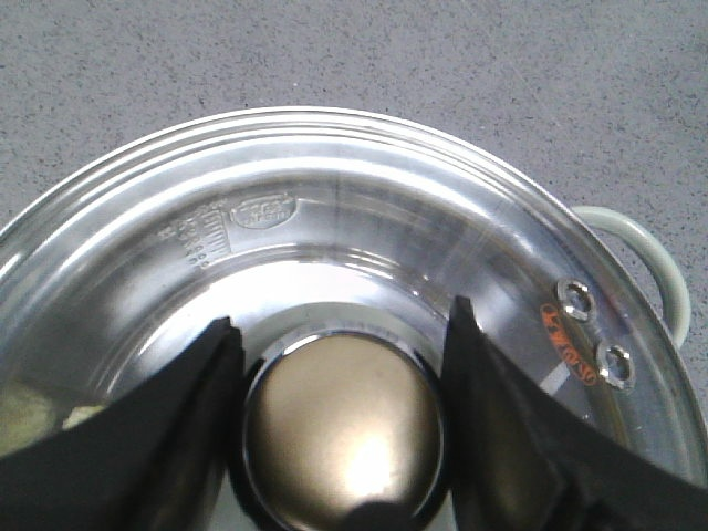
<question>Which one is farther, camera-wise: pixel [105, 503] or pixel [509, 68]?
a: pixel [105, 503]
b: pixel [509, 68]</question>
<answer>b</answer>
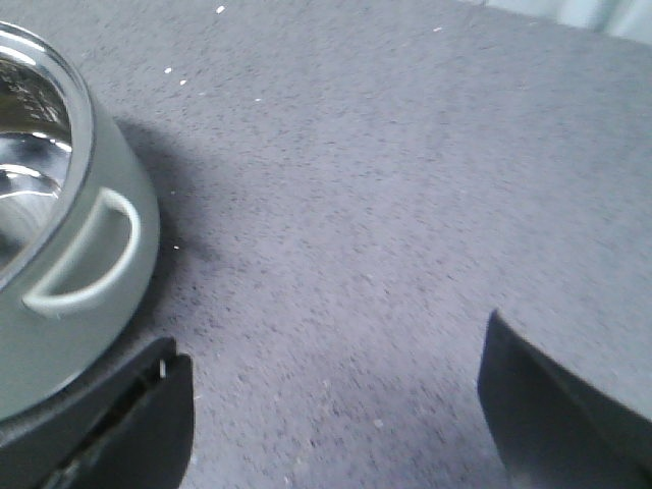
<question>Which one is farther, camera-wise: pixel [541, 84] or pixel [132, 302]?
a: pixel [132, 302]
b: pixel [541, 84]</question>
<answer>b</answer>
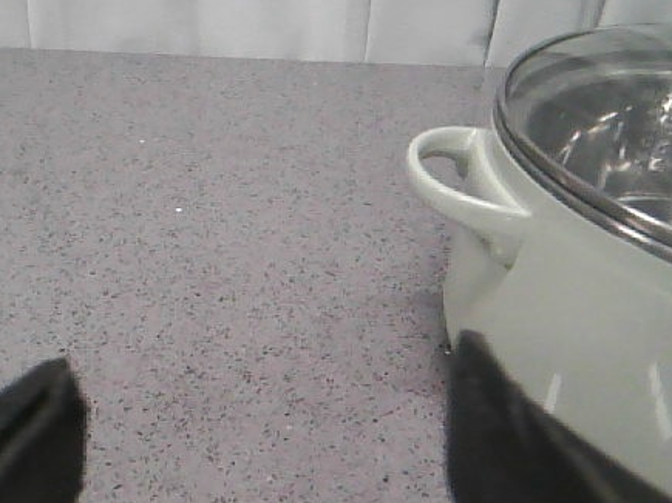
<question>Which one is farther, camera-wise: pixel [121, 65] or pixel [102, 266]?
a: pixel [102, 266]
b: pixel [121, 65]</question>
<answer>b</answer>
